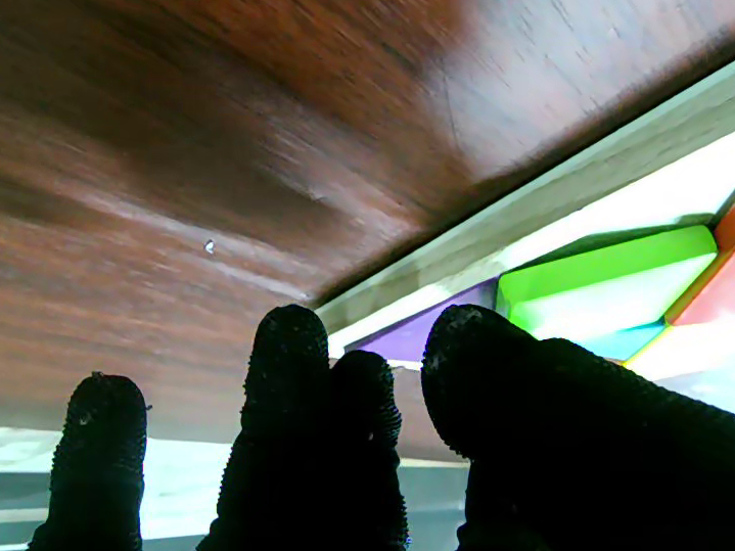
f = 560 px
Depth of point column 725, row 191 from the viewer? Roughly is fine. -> Depth: 12 centimeters.
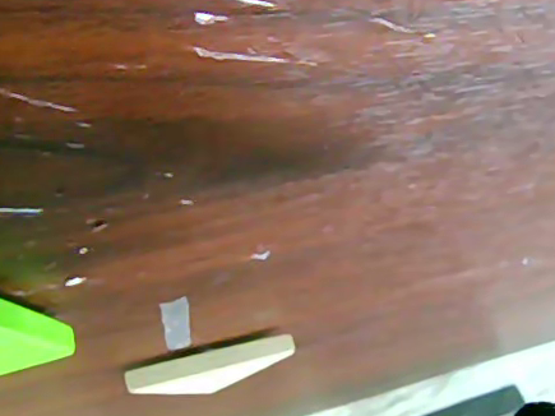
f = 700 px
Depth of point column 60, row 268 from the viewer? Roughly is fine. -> Depth: 18 centimeters.
